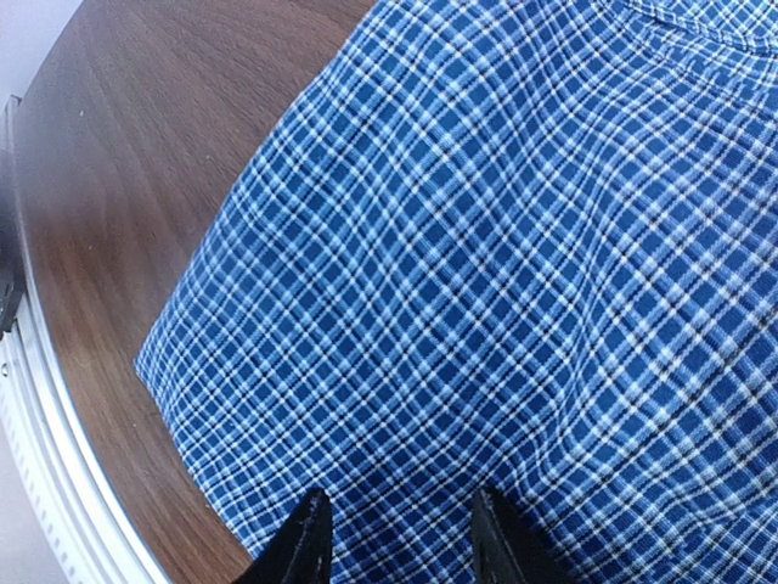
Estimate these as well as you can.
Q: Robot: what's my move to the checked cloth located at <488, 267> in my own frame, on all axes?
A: Shift 1.9 centimetres to the right, 5.6 centimetres up and 2.1 centimetres forward.
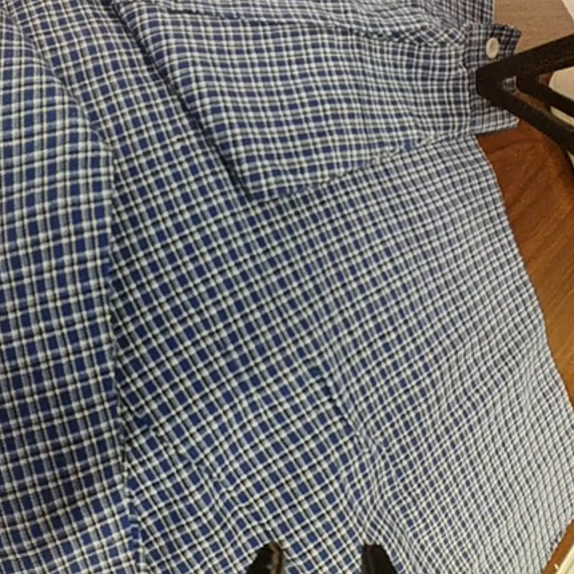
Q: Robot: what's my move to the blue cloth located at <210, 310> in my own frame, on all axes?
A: Shift 4.0 centimetres to the left, 2.9 centimetres up and 8.2 centimetres forward.
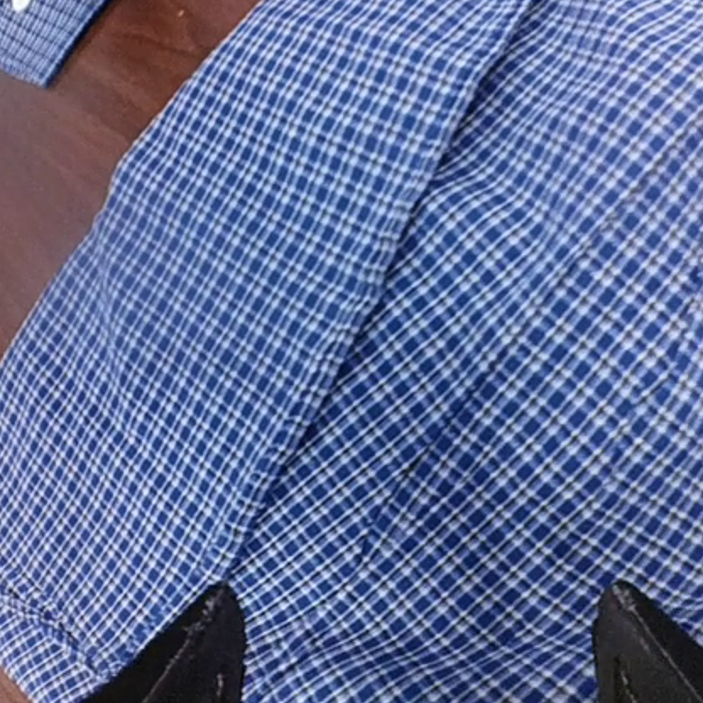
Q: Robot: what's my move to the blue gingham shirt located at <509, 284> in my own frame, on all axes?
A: Shift 2.4 centimetres to the right, 3.5 centimetres up and 7.6 centimetres forward.
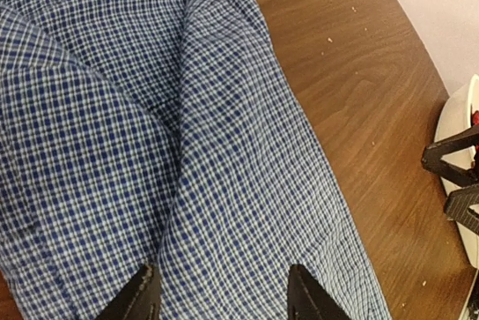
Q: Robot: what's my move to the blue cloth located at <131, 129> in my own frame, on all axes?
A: Shift 5.7 centimetres to the left, 1.2 centimetres up and 9.7 centimetres forward.
